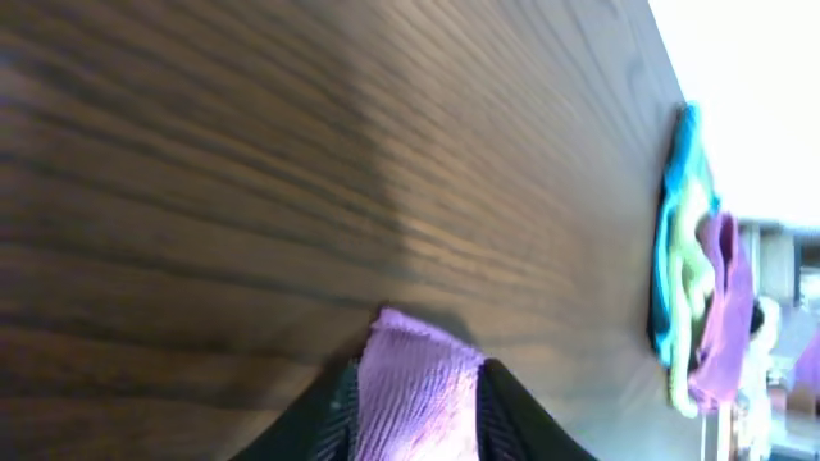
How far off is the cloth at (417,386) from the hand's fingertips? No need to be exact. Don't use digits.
four centimetres

